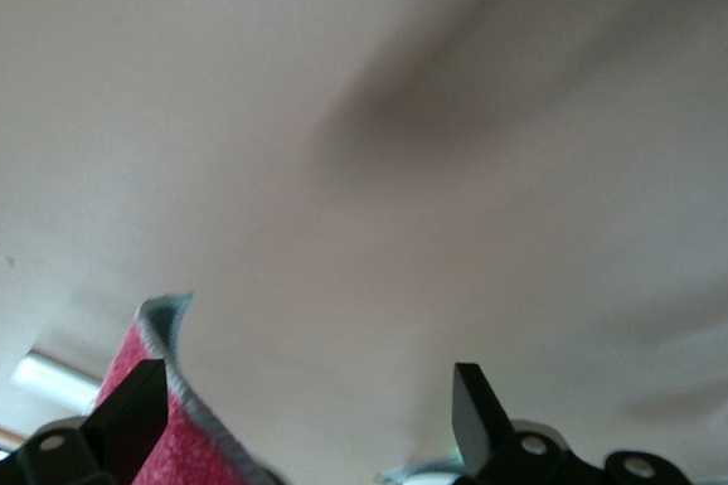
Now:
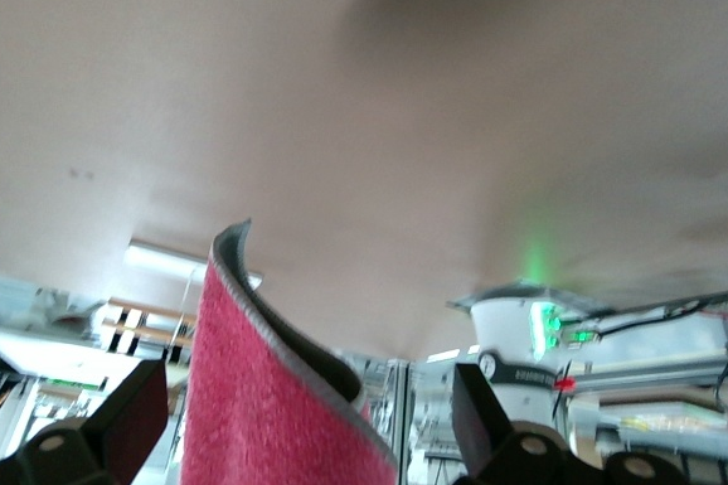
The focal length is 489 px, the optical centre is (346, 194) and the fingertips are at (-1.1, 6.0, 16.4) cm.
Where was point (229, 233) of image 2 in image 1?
[165, 303]
